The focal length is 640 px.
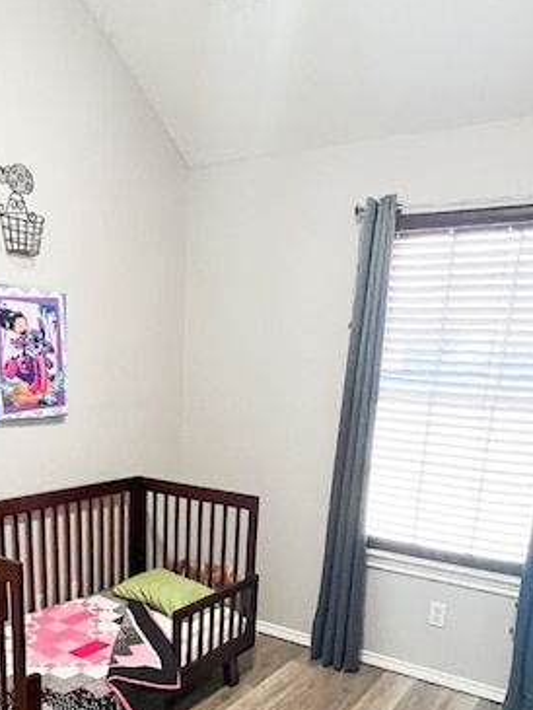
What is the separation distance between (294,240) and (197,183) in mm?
635

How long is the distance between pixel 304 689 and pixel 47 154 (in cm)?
239

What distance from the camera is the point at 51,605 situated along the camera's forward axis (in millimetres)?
2512

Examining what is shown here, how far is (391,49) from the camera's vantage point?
2.74m

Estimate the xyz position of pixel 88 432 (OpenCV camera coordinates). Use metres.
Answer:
(-0.80, 0.36, 2.84)

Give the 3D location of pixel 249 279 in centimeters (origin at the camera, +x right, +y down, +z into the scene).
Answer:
(-10, -30, 334)

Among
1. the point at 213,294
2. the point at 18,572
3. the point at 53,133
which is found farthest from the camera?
the point at 213,294

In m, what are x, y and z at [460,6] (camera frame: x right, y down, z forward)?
(0.59, -1.03, 2.56)

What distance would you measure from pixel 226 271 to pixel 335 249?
0.57m

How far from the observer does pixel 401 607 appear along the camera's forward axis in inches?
111

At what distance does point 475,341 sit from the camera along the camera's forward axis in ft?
9.28

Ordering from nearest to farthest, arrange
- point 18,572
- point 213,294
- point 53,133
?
point 18,572 → point 53,133 → point 213,294

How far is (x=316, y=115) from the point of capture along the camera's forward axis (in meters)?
3.08

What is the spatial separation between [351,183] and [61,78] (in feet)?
4.05

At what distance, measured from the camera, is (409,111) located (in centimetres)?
293

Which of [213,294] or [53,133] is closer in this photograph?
[53,133]

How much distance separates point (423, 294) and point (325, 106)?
0.84 m

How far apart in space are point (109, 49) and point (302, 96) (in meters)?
0.80

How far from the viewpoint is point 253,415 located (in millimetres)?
3278

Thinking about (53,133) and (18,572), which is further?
(53,133)

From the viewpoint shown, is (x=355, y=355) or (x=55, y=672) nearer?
(x=55, y=672)

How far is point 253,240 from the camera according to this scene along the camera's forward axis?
11.0 ft

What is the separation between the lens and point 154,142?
3.30m
